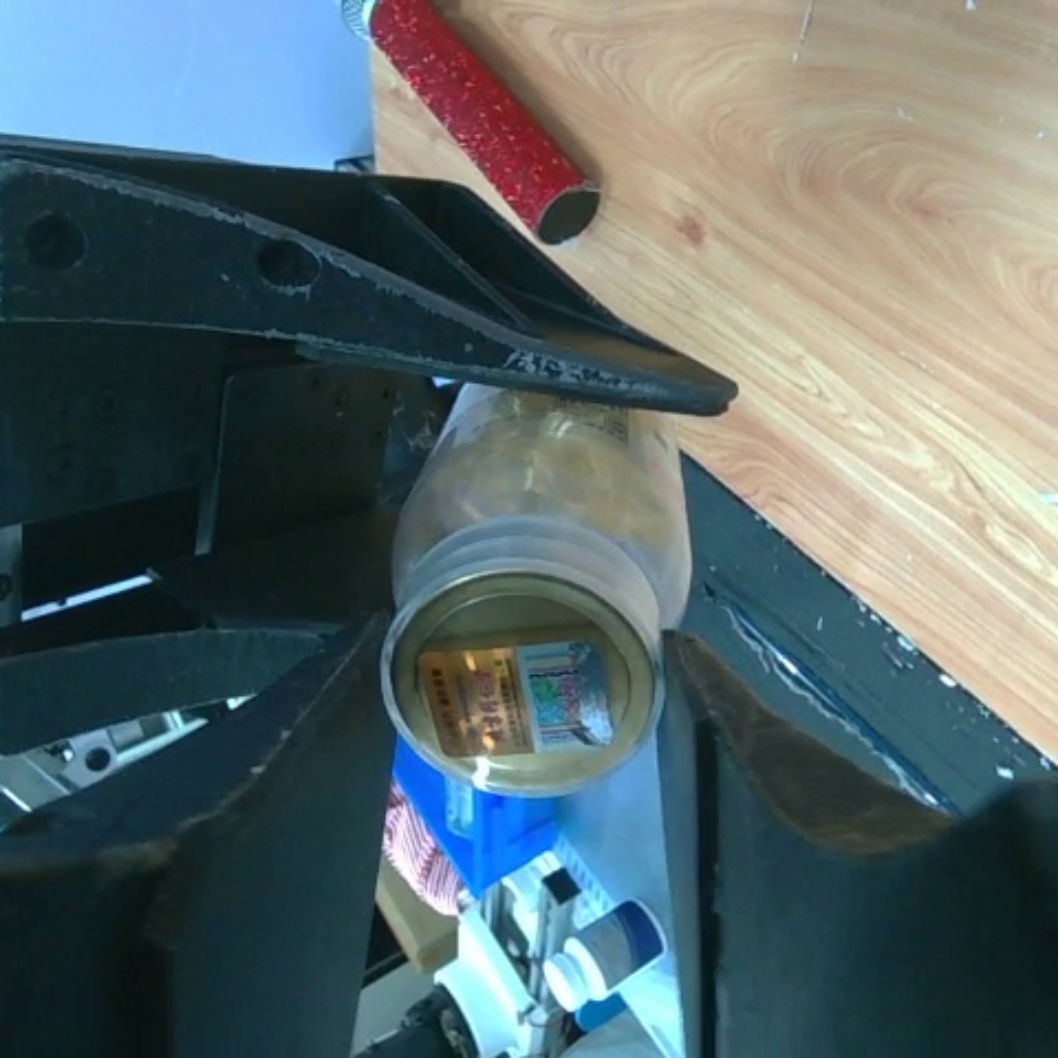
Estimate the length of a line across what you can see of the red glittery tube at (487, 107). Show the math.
Real span ≈ 3.8 cm
Edge pixels: (454, 138), (508, 89)
Apparent span = √((508 - 454)² + (138 - 89)²) = 73 px
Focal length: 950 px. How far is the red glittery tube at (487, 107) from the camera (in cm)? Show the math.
Depth = focal length · real span / apparent span = 950 · 3.8 / 73 = 49.5 cm
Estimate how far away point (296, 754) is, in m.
0.09
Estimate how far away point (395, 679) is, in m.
0.13
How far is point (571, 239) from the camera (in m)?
0.52
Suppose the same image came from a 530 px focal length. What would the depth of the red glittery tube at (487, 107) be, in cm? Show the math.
Depth = focal length · real span / apparent span = 530 · 3.8 / 73 = 27.6 cm
